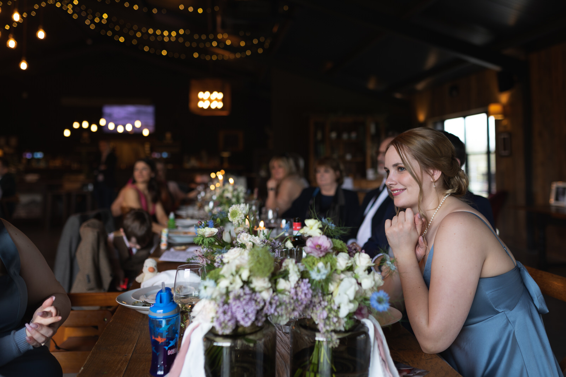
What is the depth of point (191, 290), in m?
1.047
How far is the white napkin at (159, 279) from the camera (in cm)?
155.7
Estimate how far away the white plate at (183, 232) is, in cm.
285.7
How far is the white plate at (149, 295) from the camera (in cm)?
144.3
